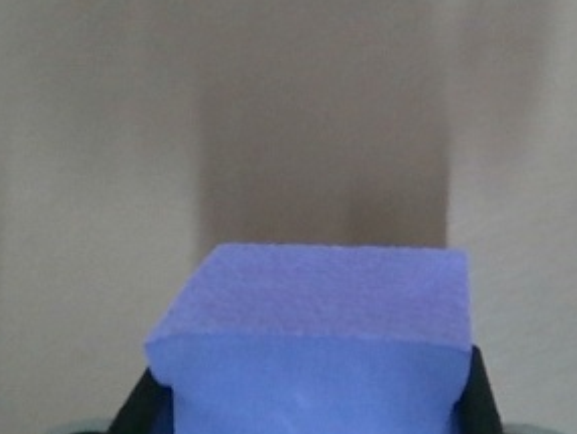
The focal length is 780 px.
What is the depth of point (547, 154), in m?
0.209
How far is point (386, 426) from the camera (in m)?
0.132
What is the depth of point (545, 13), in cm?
20.4
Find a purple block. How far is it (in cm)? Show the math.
Location: (313, 362)
Edges: (174, 418), (452, 418)
Span in the image = 452 - 174 = 278 px
Physical span ≈ 4.8 cm
Depth = focal length × physical span / span in the image = 780 × 4.8 / 278 = 13.5 cm
